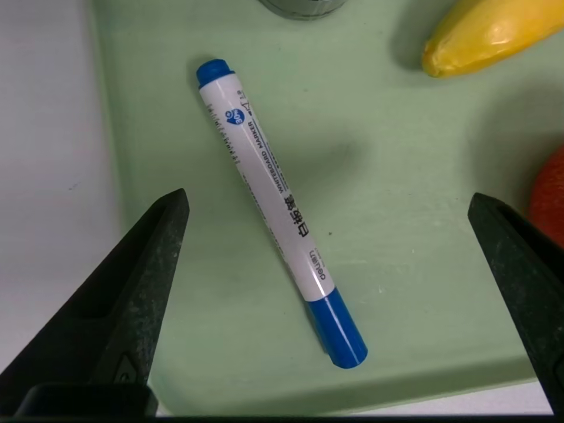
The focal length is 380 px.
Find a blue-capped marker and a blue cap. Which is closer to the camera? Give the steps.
Blue-capped marker: pixel (231, 112), depth: about 14.8 cm
Blue cap: pixel (343, 345), depth: about 17.3 cm
Compare the depths: 14.8 < 17.3
Closer to the camera: blue-capped marker
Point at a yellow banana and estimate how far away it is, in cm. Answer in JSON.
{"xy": [490, 28], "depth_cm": 14.1}
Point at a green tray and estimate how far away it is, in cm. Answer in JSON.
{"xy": [396, 140], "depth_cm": 17.6}
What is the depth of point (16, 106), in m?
0.153
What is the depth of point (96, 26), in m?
0.153
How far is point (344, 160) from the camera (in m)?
0.174
